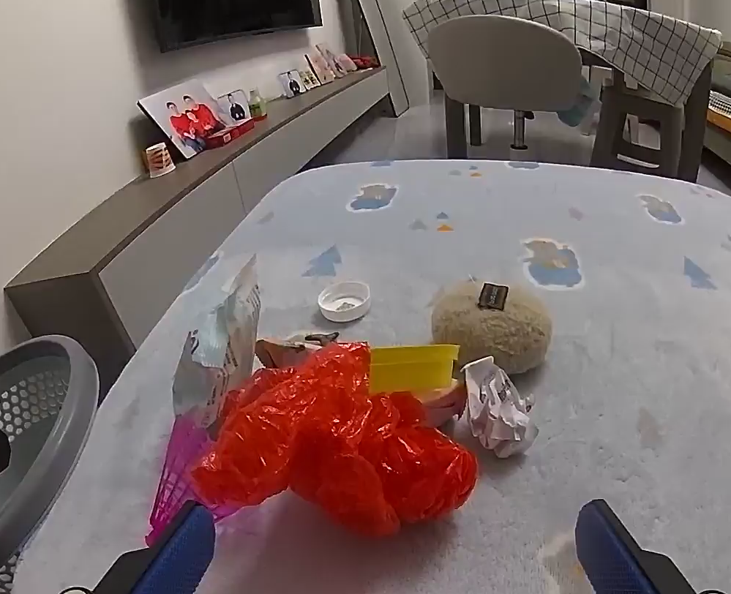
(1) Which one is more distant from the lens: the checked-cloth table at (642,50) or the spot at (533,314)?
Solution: the checked-cloth table at (642,50)
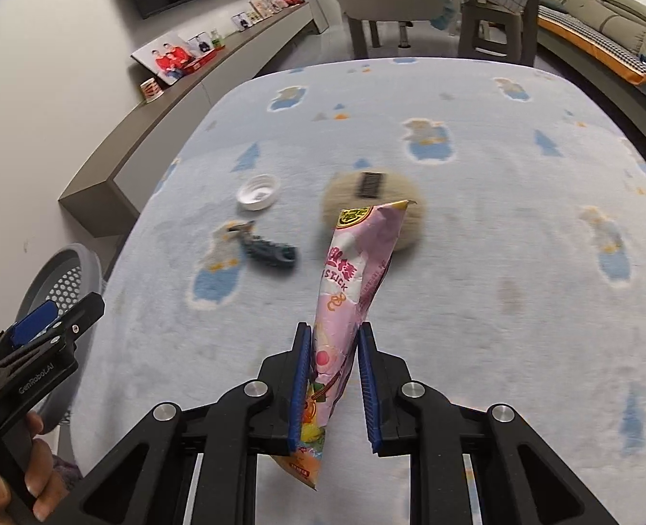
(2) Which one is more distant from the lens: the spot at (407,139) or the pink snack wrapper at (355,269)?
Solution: the spot at (407,139)
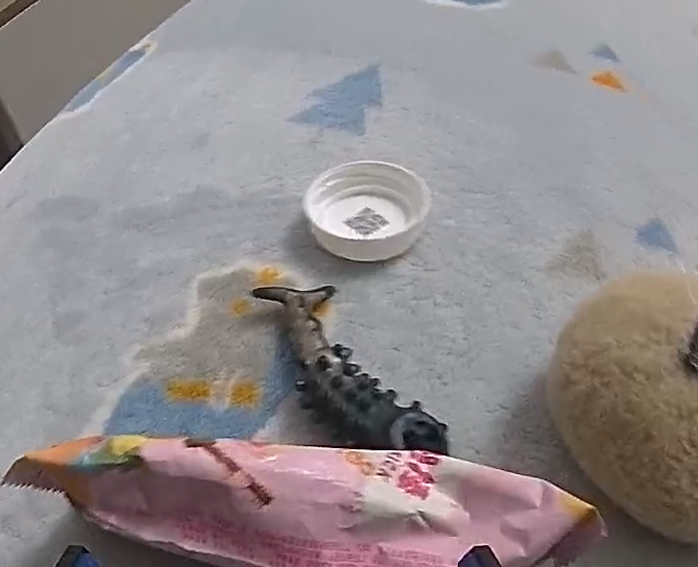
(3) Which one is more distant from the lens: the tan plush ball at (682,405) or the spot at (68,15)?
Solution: the spot at (68,15)
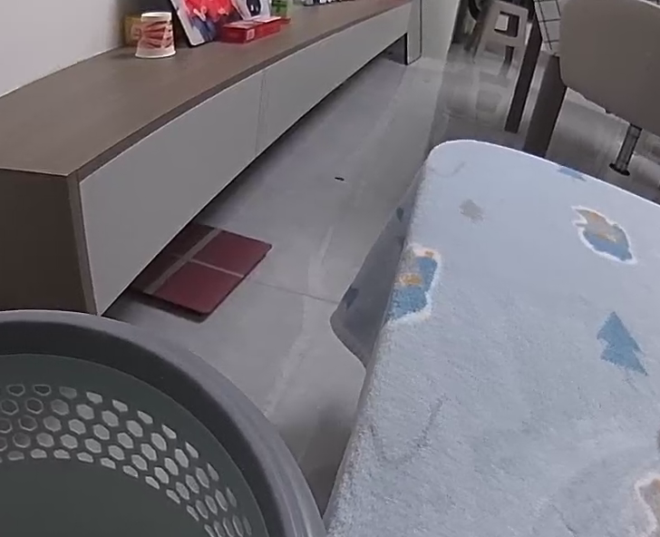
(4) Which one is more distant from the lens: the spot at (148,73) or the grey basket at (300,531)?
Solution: the spot at (148,73)
